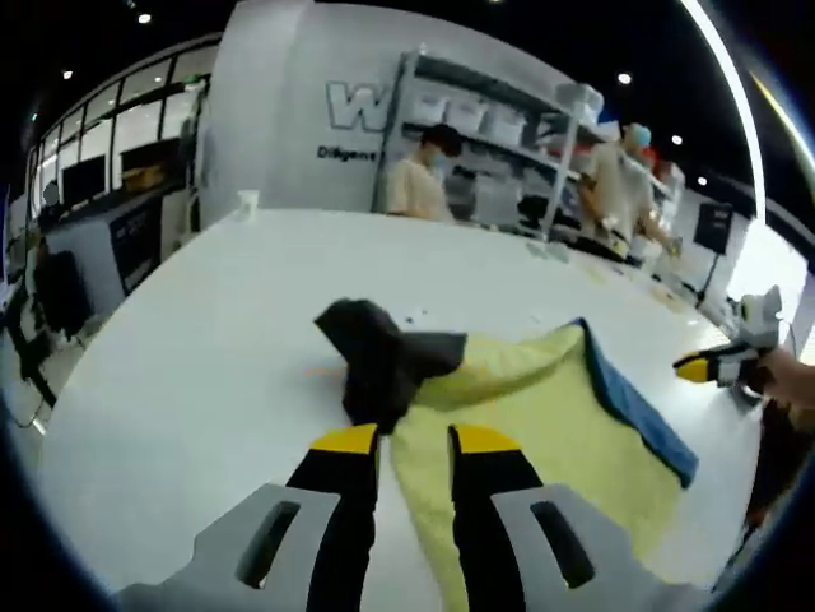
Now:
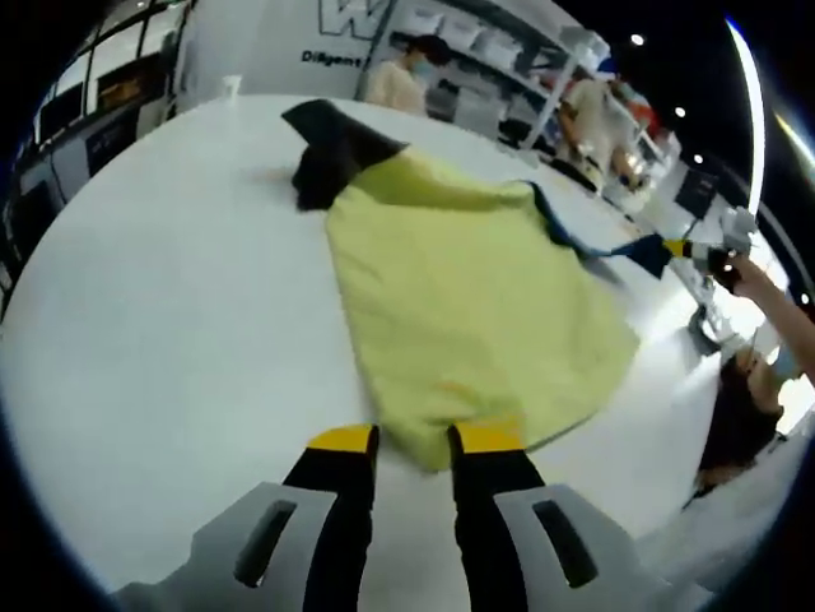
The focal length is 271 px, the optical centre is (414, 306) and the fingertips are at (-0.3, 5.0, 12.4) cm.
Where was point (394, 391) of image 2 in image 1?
out of view
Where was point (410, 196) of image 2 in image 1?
[475, 396]
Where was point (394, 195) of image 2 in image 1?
[457, 402]
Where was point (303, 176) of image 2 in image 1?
[354, 407]
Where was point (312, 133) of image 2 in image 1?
[354, 349]
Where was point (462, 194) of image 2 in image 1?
[523, 373]
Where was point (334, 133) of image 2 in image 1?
[382, 353]
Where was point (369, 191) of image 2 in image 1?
[430, 405]
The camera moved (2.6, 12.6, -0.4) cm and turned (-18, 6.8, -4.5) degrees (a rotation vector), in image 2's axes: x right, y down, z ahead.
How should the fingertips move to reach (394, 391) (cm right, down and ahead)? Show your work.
Match in image 1: out of view, so can't triangulate
Estimated depth ≈ 14.3 cm
Right of the camera ≈ -1.0 cm
Down from the camera ≈ 4.7 cm
Offset = (right, down, depth) − fingertips = (-1.0, 4.7, 14.3) − (-0.3, 5.0, 12.4) = (-0.7, -0.3, 1.9) cm
Between the fingers? no
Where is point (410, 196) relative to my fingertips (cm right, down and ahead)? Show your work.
Match in image 1: (475, 396)
Lens distortion: too large to triangulate
Estimated depth ≈ 27.2 cm
Right of the camera ≈ -0.4 cm
Down from the camera ≈ -11.6 cm
Offset = (right, down, depth) − fingertips = (-0.4, -11.6, 27.2) − (-0.3, 5.0, 12.4) = (-0.1, -16.6, 14.8) cm
Between the fingers? no
